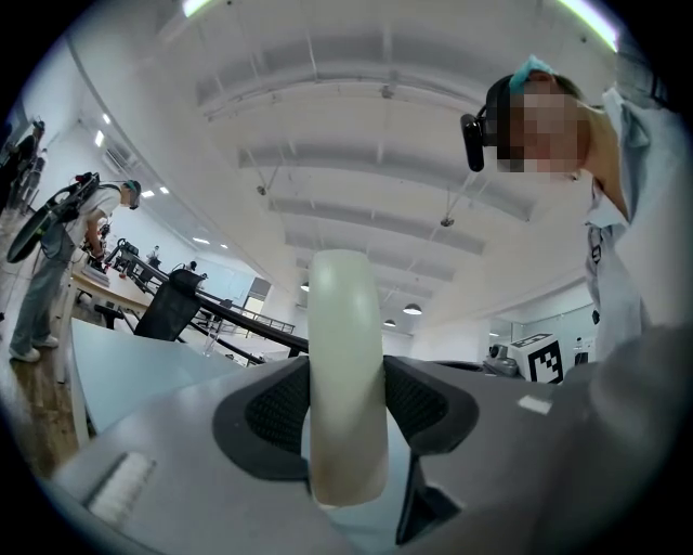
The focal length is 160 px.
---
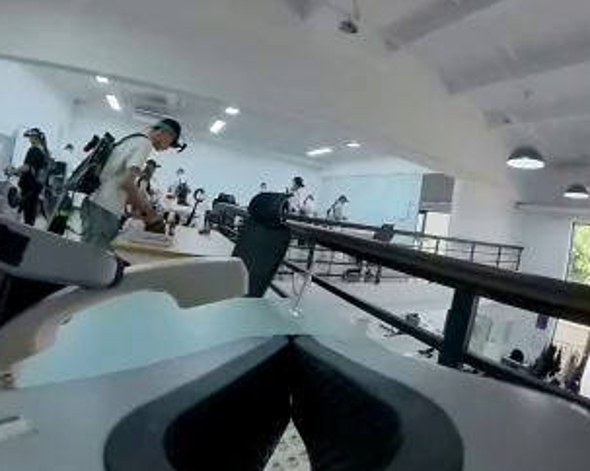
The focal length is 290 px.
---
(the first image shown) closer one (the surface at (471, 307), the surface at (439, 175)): surface at (439, 175)
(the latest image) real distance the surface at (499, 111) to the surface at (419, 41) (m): 2.42
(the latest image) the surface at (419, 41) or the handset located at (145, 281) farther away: surface at (419, 41)
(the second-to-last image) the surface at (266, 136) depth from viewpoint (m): 2.17
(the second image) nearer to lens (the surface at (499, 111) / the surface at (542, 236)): surface at (499, 111)
